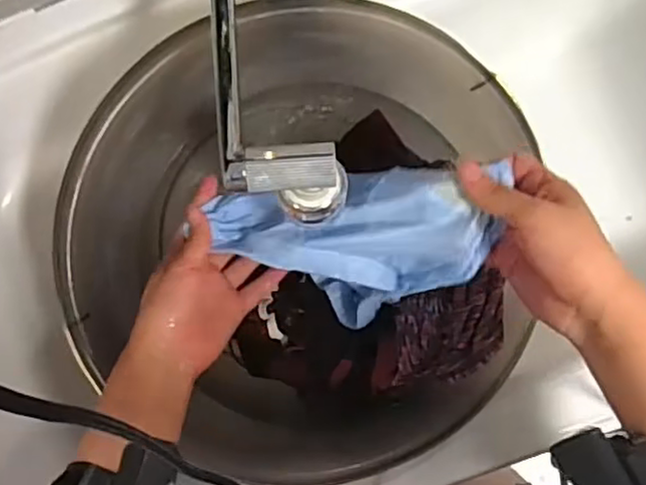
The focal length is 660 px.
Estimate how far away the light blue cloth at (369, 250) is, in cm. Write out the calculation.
Edge pixels: (219, 252), (483, 214)
Actual size ≈ 20.5 cm
Size in pixels = √((483 − 219)² + (252 − 214)²) = 267 px
Distance = focal length × actual size / size in pixels = 660 × 20.5 / 267 = 50.7 cm
